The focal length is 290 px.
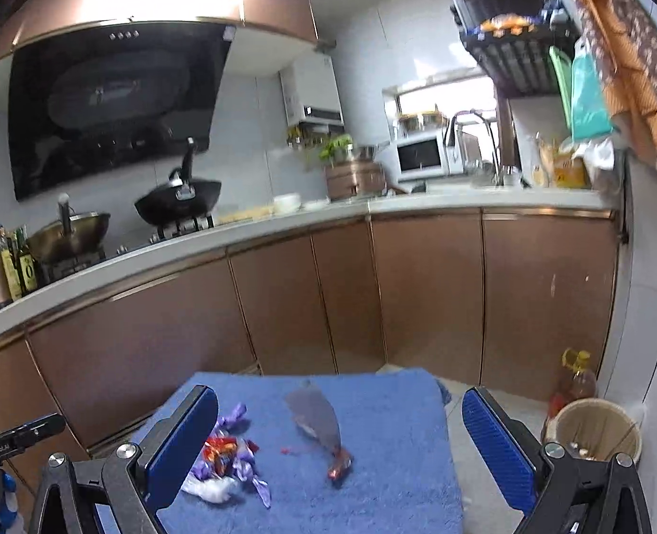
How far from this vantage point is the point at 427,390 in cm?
46.8

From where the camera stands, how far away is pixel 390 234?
42.64 inches

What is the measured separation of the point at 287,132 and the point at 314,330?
3.748 feet

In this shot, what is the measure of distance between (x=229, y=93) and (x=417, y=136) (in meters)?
1.008

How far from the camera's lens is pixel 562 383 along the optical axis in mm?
626

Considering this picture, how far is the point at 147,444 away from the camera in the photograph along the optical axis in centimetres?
6.2

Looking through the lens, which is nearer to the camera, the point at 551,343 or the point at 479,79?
the point at 551,343

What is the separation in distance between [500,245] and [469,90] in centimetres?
109.6

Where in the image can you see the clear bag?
(316, 423)

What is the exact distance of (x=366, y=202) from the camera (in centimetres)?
110.9

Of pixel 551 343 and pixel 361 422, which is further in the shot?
pixel 551 343

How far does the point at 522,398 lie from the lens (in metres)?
0.806

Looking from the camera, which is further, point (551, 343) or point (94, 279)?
point (551, 343)

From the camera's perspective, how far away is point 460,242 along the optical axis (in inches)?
35.05

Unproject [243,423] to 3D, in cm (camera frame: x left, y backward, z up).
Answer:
(15.9, -46.2, -27.9)

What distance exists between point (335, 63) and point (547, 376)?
206.6cm

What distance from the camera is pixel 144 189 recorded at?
3.358 ft

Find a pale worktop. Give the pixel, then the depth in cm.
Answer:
[250,235], 77.4 cm

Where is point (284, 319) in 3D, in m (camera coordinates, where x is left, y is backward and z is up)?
(0.135, -0.870, -0.157)
